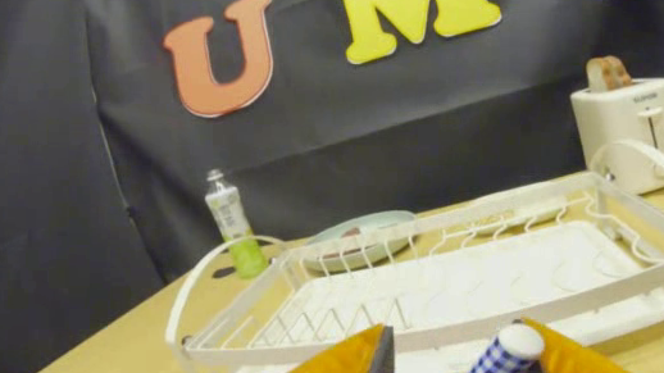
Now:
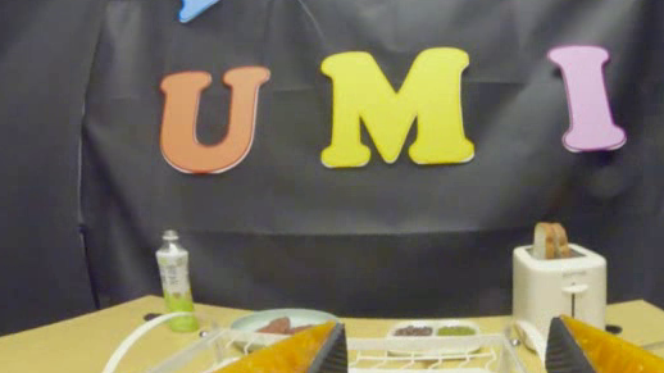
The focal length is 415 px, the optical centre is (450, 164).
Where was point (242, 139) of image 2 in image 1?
[262, 64]
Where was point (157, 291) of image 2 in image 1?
[217, 241]
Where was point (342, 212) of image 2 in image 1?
[383, 105]
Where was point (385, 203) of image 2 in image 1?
[424, 84]
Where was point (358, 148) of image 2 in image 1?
[381, 37]
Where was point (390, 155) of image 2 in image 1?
[416, 36]
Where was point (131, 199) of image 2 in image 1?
[168, 164]
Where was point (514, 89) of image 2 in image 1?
out of view
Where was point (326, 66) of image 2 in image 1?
out of view
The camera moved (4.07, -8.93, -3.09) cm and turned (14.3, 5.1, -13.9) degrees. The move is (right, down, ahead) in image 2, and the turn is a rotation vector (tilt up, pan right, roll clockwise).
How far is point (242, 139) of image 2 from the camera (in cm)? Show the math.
Match in image 1: (262, 64)
Lens distortion: too large to triangulate
Depth ≈ 89.4 cm
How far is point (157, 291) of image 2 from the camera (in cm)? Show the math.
Match in image 1: (217, 241)
Lens distortion: too large to triangulate
Depth ≈ 82.3 cm
